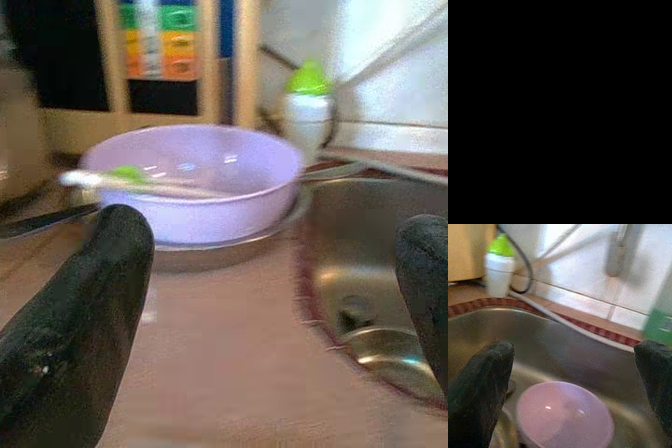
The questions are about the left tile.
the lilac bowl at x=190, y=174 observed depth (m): 0.30
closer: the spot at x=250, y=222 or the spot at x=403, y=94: spot at x=250, y=222
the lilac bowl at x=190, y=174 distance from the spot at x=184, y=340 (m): 0.14
